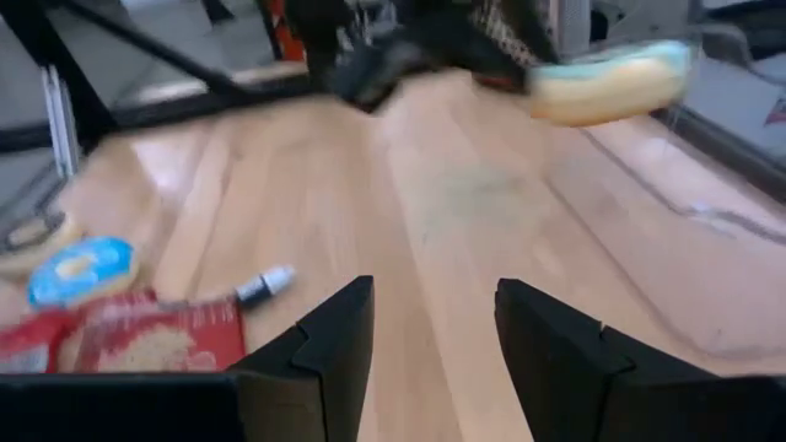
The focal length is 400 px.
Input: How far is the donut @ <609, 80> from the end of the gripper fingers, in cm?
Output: 13.9
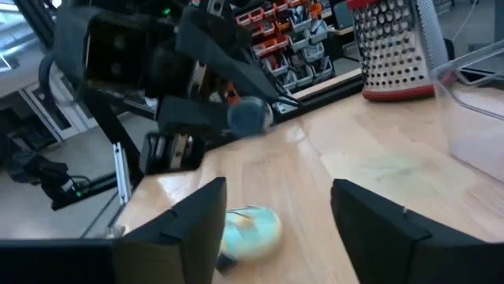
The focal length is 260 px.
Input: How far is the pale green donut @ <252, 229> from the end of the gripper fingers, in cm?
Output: 20.3
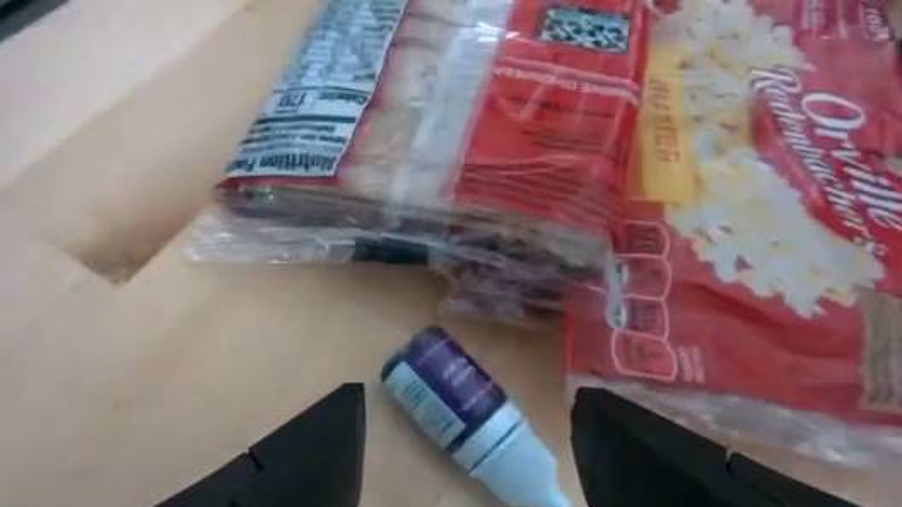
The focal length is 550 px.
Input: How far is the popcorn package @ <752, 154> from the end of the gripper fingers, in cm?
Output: 10.5
